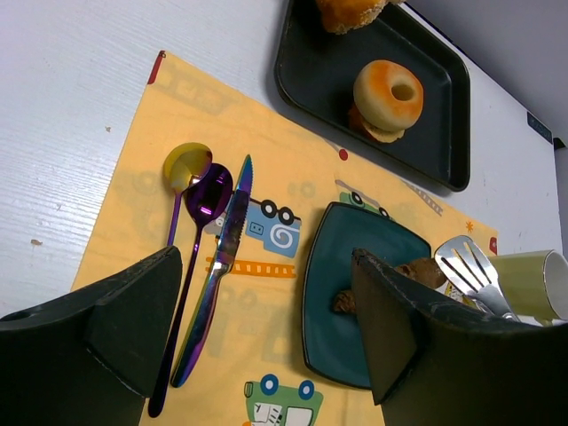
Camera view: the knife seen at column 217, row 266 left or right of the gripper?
The knife seen at column 217, row 266? left.

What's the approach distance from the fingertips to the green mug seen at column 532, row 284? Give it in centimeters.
11.4cm more.

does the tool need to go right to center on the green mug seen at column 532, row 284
yes

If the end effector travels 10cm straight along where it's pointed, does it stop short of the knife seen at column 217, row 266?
no

